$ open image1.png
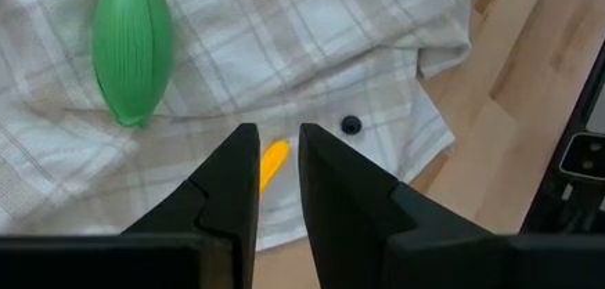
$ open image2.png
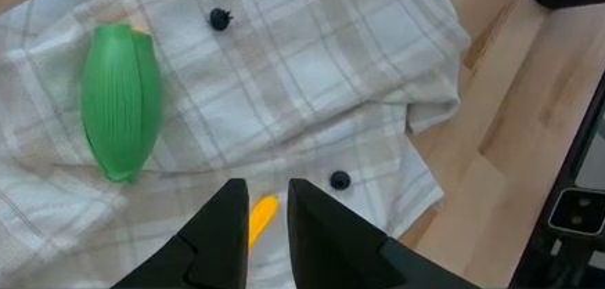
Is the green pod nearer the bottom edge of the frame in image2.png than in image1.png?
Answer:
Yes
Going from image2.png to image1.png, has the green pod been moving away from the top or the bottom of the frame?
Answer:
The bottom
